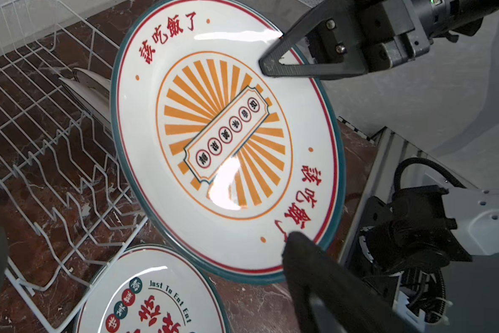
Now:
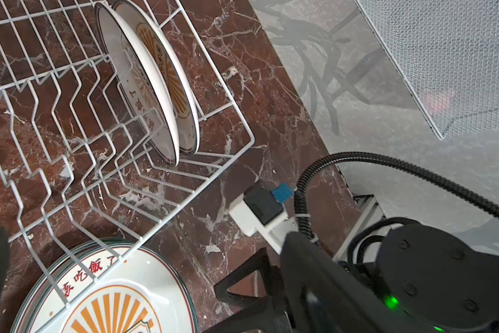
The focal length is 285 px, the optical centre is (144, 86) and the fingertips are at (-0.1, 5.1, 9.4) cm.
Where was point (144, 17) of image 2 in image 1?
[91, 76]
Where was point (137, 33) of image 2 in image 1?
[89, 88]
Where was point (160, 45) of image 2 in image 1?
[107, 89]
